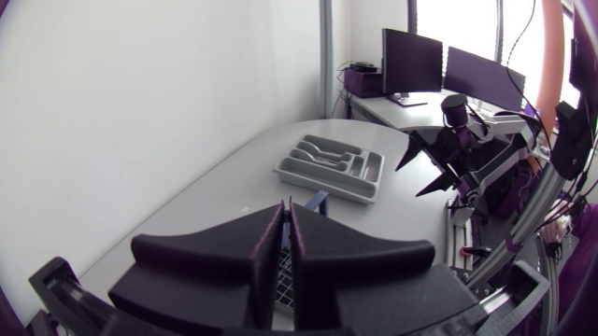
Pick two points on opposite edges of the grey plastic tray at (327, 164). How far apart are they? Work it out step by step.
Real size: about 35.8 cm
Edge pixels: (287, 155), (378, 179)
Size in the image = sqrt((378 - 287)^2 + (179 - 155)^2) = 94 px
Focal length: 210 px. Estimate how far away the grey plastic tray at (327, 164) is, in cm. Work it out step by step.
Depth = focal length * real size / size in the image = 210 * 35.8 / 94 = 80.0 cm
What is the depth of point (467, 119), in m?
0.32
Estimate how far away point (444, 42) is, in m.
1.62
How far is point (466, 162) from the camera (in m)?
0.34
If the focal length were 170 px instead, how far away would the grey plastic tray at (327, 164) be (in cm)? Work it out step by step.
Depth = focal length * real size / size in the image = 170 * 35.8 / 94 = 64.7 cm
